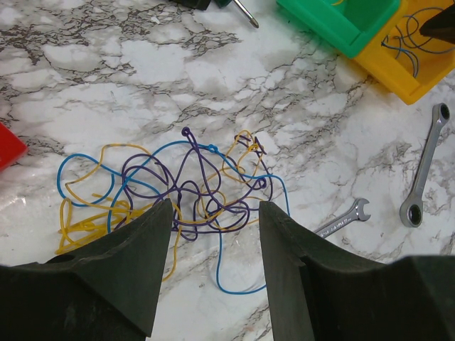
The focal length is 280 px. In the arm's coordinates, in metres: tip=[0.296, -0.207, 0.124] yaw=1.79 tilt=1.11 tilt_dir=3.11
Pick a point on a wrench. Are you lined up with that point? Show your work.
Wrench: at (411, 209)
Going straight down, the gripper lands at: (167, 214)
Error right in the picture ≈ 0.340 m
Error up in the picture ≈ 0.009 m
Picture right, in the arm's axes = (cos(yaw), sin(yaw)) = (cos(1.79), sin(1.79)) = (-0.217, 0.976)
Picture up, in the arm's axes = (-sin(yaw), cos(yaw)) = (-0.976, -0.217)
Move = error right × picture right + error up × picture up = 0.340 × (-0.217, 0.976) + 0.009 × (-0.976, -0.217) = (-0.083, 0.330) m
New position = tip + move = (0.296, -0.207) + (-0.083, 0.330) = (0.213, 0.123) m
Distance to move = √((-0.083)² + 0.330²) = 0.340 m
Lined up (within 0.02 m)? 0.340 ≥ 0.02, so no
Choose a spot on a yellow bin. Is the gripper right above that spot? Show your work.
Yellow bin: at (392, 67)
Going straight down, the gripper lands at: (167, 214)
Error right in the picture ≈ 0.268 m
Error up in the picture ≈ 0.185 m
Picture right, in the arm's axes = (cos(yaw), sin(yaw)) = (cos(1.79), sin(1.79)) = (-0.217, 0.976)
Picture up, in the arm's axes = (-sin(yaw), cos(yaw)) = (-0.976, -0.217)
Move = error right × picture right + error up × picture up = 0.268 × (-0.217, 0.976) + 0.185 × (-0.976, -0.217) = (-0.239, 0.221) m
New position = tip + move = (0.296, -0.207) + (-0.239, 0.221) = (0.057, 0.014) m
Distance to move = √((-0.239)² + 0.221²) = 0.326 m
Lined up (within 0.02 m)? 0.326 ≥ 0.02, so no
